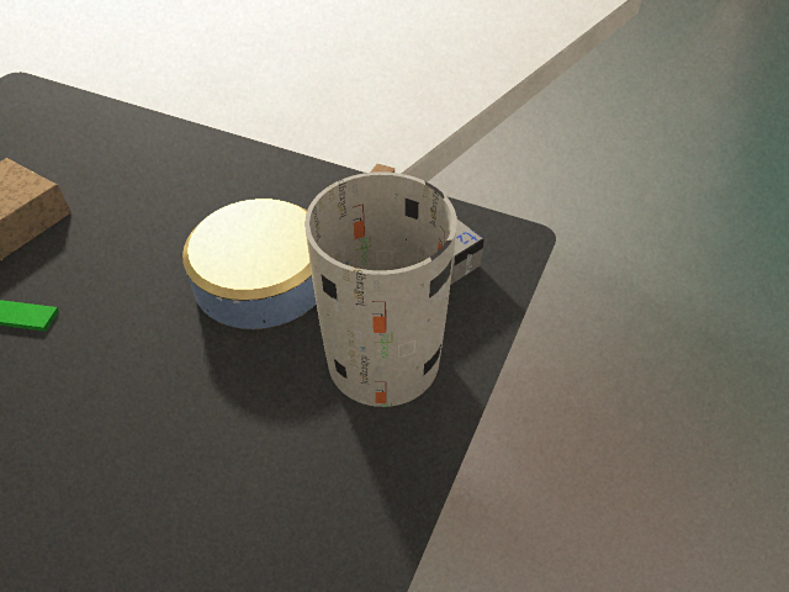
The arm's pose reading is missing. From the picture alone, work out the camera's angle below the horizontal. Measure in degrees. 49°
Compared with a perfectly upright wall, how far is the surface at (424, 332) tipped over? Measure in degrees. 1°
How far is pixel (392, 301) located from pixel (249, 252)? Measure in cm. 13 centimeters
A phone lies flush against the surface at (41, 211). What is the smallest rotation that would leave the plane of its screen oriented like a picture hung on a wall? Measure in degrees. 0°
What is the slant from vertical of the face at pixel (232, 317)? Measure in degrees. 0°
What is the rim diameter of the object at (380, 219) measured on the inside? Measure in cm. 6 centimeters
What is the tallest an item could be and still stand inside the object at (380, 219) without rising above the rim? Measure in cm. 10 centimeters
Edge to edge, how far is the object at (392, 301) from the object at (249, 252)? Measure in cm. 2 centimeters
